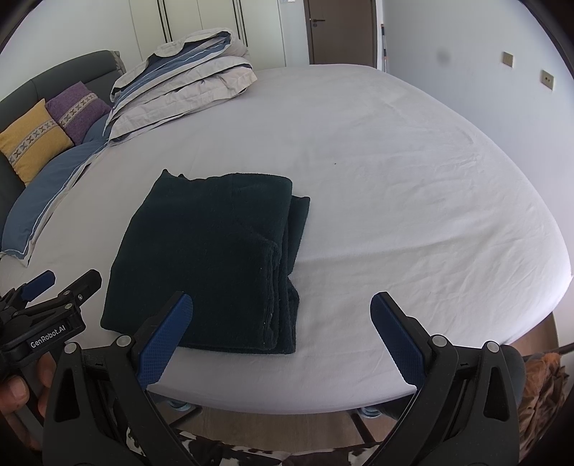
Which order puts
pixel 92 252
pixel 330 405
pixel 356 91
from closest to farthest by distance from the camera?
pixel 330 405
pixel 92 252
pixel 356 91

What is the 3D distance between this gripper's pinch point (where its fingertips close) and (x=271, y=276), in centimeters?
7.6

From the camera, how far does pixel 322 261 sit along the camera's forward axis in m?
0.260

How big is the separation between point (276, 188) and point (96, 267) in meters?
0.346

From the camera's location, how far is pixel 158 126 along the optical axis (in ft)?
2.379

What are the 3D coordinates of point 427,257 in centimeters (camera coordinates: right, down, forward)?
(18.7, 3.5, 23.8)

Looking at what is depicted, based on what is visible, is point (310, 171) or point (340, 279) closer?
point (340, 279)

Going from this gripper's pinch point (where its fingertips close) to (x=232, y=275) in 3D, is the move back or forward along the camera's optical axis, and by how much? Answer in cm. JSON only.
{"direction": "forward", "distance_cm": 8.3}

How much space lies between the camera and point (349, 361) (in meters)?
0.180

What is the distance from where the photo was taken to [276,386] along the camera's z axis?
0.174 m

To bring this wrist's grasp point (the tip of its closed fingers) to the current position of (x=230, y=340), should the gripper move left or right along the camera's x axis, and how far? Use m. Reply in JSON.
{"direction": "left", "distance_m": 0.045}

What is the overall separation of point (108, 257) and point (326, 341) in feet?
1.215

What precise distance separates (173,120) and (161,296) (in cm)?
78.2

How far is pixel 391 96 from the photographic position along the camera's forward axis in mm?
656

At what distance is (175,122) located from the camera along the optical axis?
2.322ft

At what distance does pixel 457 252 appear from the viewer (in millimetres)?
233

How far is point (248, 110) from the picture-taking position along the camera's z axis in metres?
0.640

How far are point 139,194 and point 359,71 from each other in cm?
128.2

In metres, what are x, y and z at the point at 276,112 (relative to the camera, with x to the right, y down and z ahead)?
(-0.014, -0.353, 0.600)

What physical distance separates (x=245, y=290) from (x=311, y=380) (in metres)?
0.109

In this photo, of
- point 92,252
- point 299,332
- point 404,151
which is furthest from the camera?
point 404,151

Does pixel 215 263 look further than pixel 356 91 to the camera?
No

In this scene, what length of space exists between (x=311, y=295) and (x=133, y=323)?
0.667 ft

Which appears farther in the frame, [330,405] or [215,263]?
[215,263]

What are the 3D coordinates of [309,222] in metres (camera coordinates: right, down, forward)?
(0.039, -0.010, 0.303)

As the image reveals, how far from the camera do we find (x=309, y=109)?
591 mm

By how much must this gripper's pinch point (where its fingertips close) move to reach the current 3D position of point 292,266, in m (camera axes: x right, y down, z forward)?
(0.012, 0.004, 0.119)
